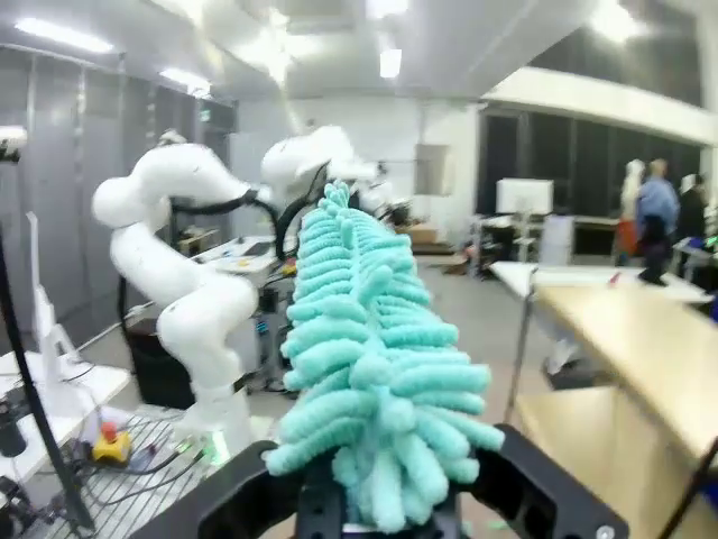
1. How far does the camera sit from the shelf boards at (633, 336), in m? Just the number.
0.342
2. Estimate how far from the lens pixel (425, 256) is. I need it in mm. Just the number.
2196
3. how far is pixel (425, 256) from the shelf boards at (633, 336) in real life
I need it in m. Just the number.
1.865
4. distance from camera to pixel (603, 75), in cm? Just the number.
444.0
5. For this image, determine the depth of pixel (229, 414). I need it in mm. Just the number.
815
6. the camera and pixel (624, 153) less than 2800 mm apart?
no
